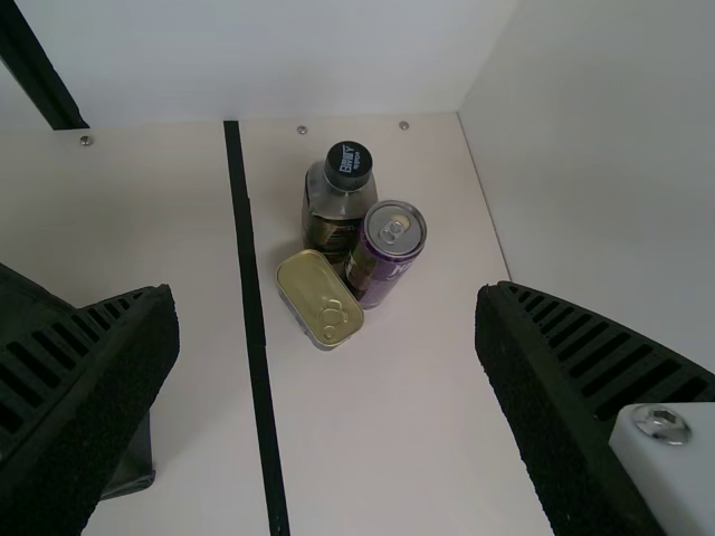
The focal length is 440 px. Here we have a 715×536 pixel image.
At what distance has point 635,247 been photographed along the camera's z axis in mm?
370

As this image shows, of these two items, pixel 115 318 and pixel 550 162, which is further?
pixel 550 162

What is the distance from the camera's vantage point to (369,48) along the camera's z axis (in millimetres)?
495

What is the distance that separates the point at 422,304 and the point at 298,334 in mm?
147

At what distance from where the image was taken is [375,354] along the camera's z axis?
47.9 cm

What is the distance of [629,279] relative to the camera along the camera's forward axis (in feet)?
1.242

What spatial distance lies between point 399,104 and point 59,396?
582 millimetres

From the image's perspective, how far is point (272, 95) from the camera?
1.748 feet

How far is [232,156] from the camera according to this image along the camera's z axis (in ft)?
1.769

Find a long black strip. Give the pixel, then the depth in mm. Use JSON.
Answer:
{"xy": [251, 314], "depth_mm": 472}

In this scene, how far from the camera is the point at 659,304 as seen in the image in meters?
0.353

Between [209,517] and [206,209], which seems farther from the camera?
[206,209]

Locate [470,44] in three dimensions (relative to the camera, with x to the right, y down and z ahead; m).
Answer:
(0.134, -0.266, 0.519)

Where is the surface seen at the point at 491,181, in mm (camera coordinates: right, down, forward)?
(172, -111, 569)

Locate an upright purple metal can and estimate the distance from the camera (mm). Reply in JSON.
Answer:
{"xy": [385, 262], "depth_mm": 369}

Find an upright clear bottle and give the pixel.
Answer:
(337, 201)

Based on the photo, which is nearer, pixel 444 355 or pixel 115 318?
pixel 115 318

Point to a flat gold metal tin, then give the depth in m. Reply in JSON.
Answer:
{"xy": [318, 295], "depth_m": 0.443}

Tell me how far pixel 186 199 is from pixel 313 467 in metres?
0.326

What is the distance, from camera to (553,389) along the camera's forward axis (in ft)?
0.245

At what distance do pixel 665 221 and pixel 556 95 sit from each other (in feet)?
0.566
